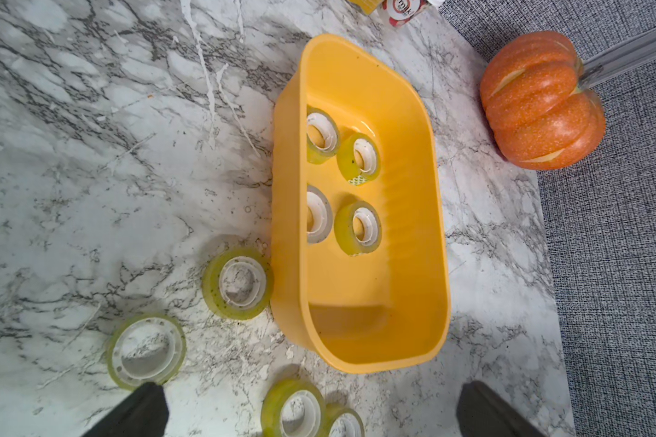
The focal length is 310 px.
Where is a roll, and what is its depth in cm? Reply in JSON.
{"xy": [237, 278], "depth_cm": 22.2}
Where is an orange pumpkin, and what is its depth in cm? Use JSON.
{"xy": [544, 115], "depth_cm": 45.5}
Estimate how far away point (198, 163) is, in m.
0.226
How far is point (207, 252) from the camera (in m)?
0.218
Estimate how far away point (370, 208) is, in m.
0.298
